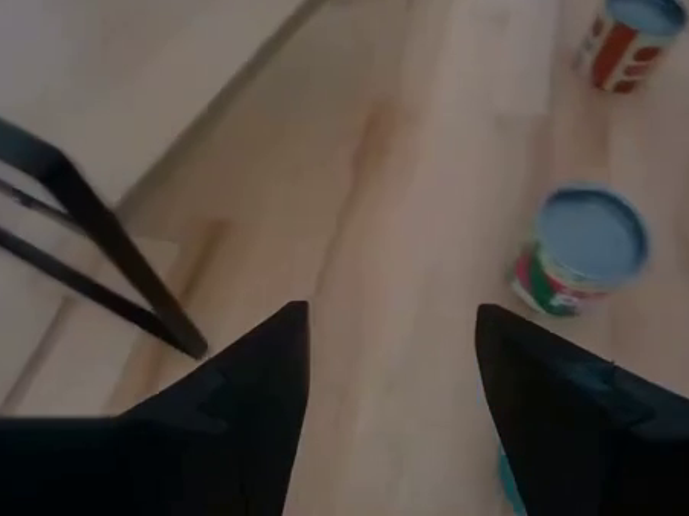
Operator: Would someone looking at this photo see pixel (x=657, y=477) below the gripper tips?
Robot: Yes.
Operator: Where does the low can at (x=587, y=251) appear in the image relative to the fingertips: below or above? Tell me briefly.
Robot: The low can at (x=587, y=251) appears above the fingertips in the image.
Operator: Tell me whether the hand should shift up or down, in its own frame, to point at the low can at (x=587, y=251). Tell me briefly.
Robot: Move down.
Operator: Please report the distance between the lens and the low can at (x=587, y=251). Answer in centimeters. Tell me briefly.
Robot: Somewhere near 27.6 cm.
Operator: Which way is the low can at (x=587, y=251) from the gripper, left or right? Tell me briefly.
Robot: The low can at (x=587, y=251)? right.
